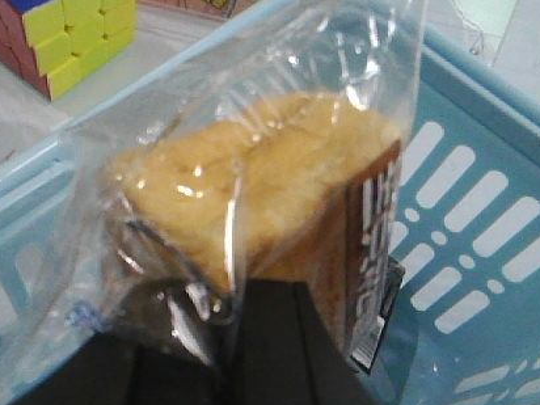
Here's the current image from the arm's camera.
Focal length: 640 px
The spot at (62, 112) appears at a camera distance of 466 mm.
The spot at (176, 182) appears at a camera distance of 122 mm.
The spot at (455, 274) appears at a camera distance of 373 mm.
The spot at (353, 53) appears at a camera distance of 166 mm.
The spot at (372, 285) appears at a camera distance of 179 mm.
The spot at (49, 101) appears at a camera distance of 468 mm.
